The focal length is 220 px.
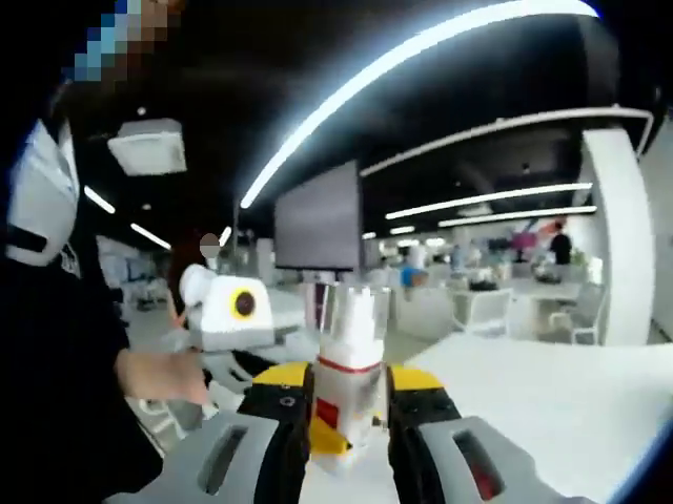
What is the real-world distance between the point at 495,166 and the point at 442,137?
1.34m

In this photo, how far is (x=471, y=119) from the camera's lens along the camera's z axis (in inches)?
81.52

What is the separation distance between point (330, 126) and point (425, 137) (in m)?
1.32

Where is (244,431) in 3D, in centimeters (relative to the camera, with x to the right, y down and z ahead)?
(-3.2, 5.1, 4.7)

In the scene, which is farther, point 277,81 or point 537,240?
point 537,240

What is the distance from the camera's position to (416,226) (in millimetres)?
5732

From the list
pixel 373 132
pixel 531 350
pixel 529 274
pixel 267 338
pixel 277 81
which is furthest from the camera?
pixel 529 274

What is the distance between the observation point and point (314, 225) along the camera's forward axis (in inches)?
31.83

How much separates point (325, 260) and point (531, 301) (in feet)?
7.34

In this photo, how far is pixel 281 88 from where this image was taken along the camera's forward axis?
5.386 feet

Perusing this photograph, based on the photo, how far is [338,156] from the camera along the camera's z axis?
129.17 inches

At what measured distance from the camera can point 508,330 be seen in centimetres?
167.6

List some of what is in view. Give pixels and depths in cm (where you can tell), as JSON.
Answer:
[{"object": "white table", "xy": [547, 394]}, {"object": "white bottle", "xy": [347, 383], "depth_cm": 9.5}]

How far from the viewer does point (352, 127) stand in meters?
2.56

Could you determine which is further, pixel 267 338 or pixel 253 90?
pixel 253 90

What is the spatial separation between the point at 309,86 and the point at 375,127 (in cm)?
114.6

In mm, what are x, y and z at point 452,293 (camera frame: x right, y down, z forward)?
(1255, 378, 2514)

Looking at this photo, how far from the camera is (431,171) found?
11.761ft
